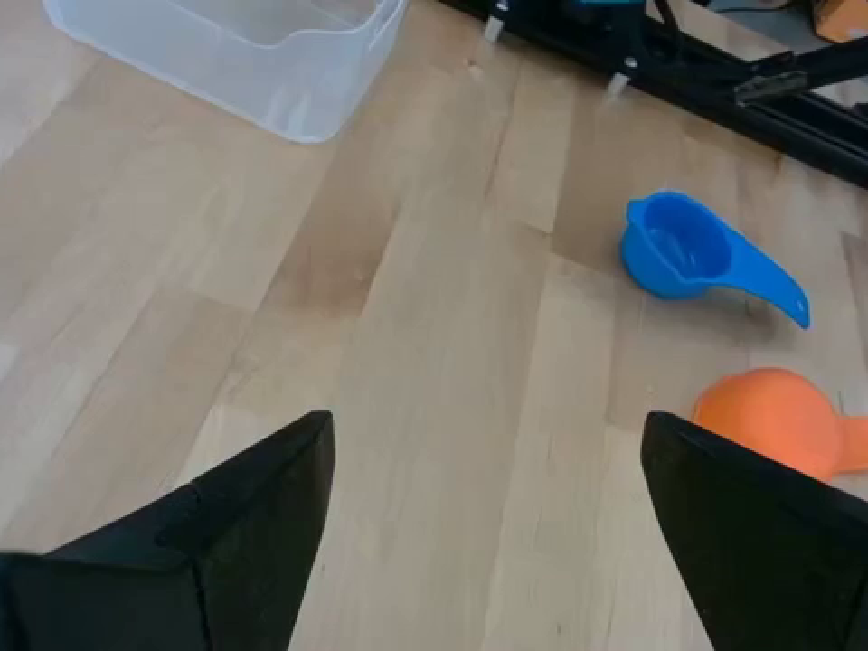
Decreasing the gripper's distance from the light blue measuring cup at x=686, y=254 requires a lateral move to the right.
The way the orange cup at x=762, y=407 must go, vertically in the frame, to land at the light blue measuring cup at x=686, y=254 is up.
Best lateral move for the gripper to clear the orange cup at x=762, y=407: left.
